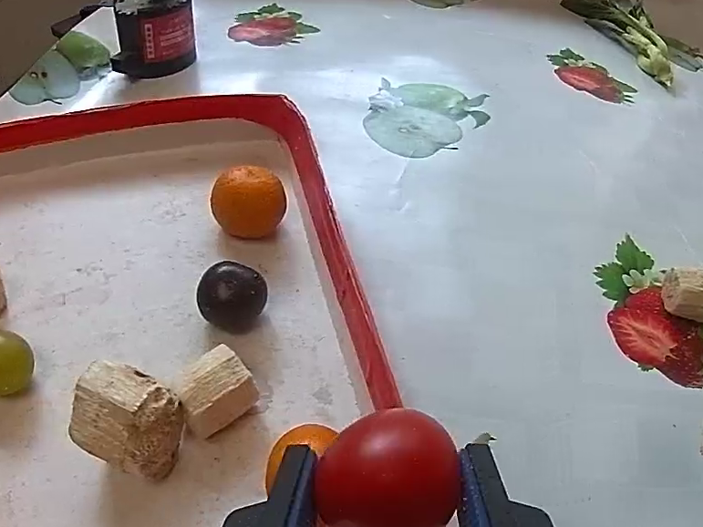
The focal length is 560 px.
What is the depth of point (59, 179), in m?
0.265
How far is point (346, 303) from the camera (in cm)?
22.4
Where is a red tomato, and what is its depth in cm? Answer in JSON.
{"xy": [387, 493], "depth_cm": 10.5}
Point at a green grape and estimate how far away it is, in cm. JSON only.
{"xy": [0, 360], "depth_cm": 17.4}
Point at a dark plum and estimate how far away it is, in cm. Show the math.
Location: (230, 296)
Endpoints: (200, 280), (263, 312)
Apparent size = √((263 - 200)² + (312 - 280)²) = 71 px
Physical size ≈ 2.8 cm
Depth = focal length × physical size / apparent size = 560 × 2.8 / 71 = 22.1 cm
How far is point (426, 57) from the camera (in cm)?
39.9
